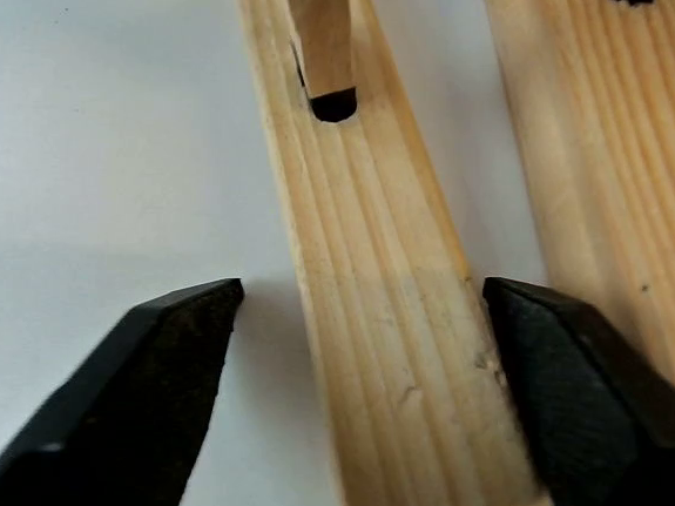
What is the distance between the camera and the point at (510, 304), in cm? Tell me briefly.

7.9 centimetres.

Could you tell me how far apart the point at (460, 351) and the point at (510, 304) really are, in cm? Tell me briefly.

~1.6 centimetres

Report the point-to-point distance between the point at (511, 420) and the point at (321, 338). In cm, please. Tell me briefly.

Approximately 4.4 centimetres.

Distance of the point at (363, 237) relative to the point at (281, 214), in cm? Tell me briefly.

About 3.3 centimetres apart.

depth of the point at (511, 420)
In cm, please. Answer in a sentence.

It's roughly 7.1 centimetres from the lens.

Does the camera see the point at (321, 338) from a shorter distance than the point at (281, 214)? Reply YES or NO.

YES.

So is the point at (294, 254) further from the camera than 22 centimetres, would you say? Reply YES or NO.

NO.

